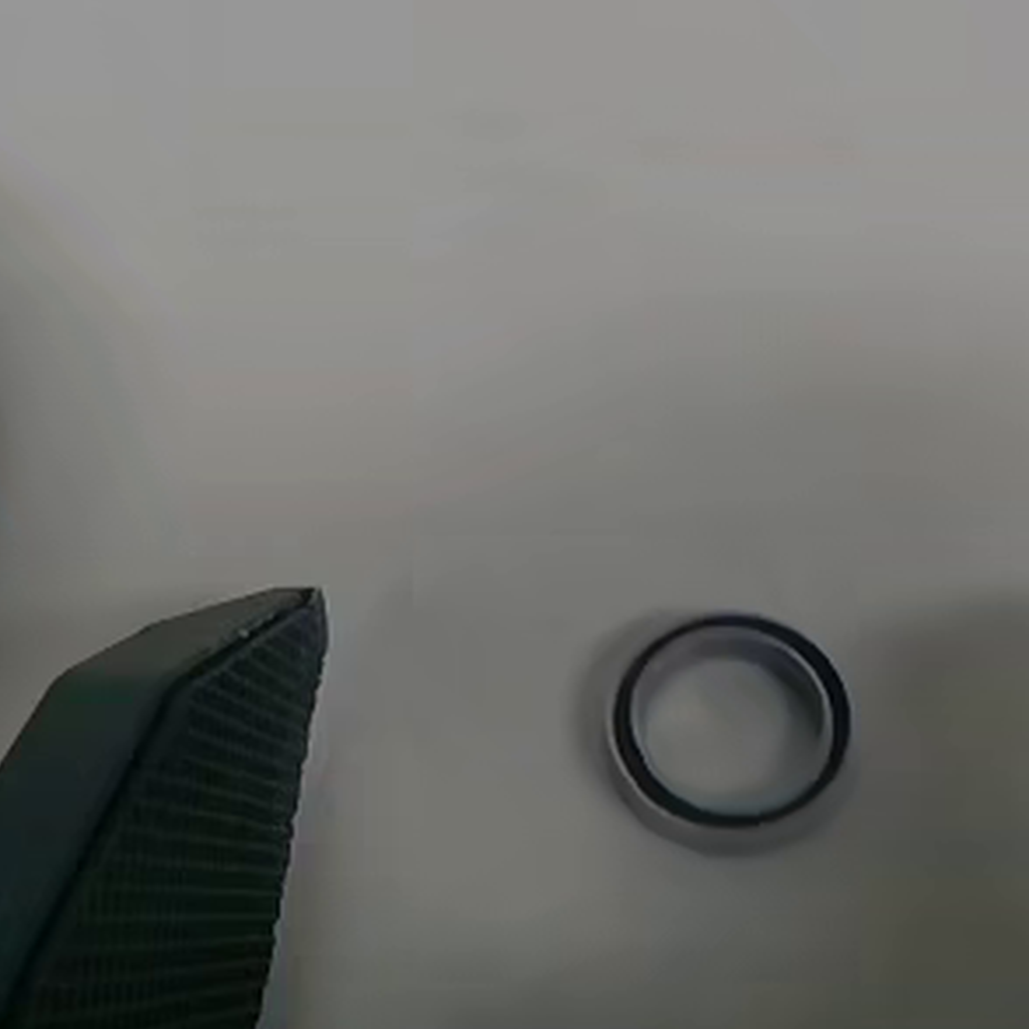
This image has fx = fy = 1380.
breadth of the small washer at (x=757, y=638) (centimeters): 1.8
depth at the small washer at (x=757, y=638) (centimeters): 11.0
